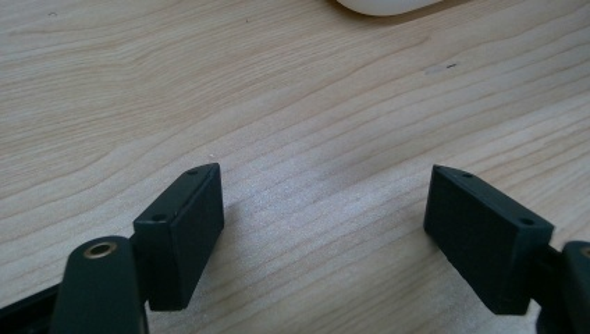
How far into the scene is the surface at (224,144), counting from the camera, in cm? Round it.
Somewhere near 12 cm.
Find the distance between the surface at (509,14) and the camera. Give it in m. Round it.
About 0.16 m.
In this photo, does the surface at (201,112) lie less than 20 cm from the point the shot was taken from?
yep
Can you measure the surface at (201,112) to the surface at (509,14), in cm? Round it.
I get 17 cm.
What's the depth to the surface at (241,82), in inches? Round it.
It's roughly 5 in from the lens.
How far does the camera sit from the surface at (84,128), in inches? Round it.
The camera is 5 in from the surface at (84,128).
